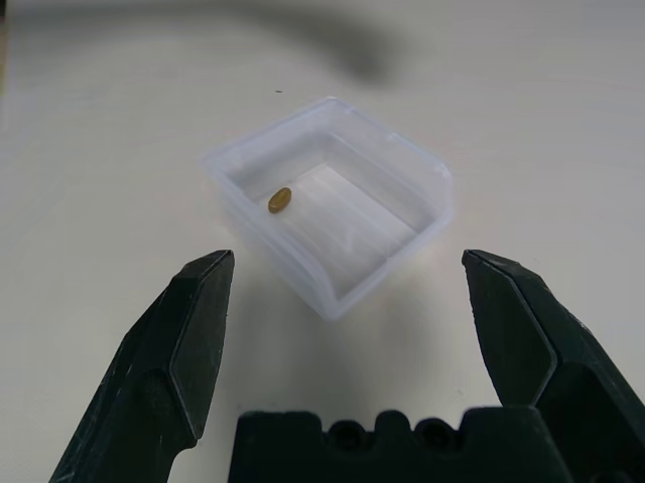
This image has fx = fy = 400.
How much farther than the point at (536, 333) is the point at (297, 303) from the camera (centimetres)?
13.0 centimeters
Can you tell me which is farther away, the point at (296, 351) or the point at (317, 162)?
the point at (317, 162)
Could you check which is nearer to the camera, the point at (639, 339) or the point at (306, 419)?
the point at (306, 419)
